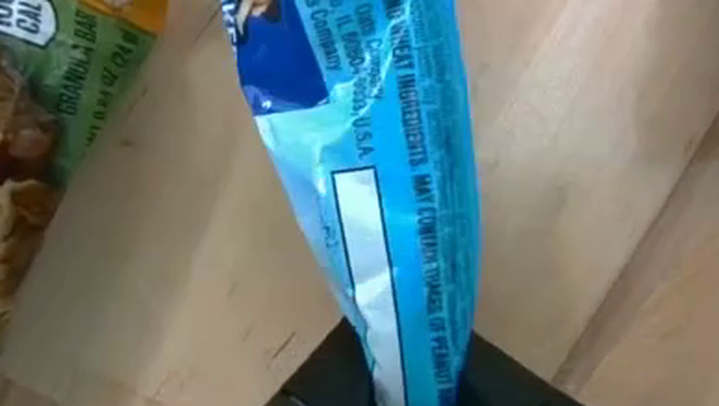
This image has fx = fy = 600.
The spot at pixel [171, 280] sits 10.7 cm from the camera.
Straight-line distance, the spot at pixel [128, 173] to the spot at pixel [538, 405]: 7.5 cm.
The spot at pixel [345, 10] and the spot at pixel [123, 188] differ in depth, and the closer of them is the spot at pixel [345, 10].
